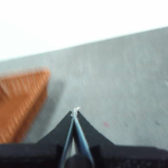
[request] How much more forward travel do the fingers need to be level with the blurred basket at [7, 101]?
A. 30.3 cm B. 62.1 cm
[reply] A
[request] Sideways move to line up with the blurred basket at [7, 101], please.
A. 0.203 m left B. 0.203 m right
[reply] A
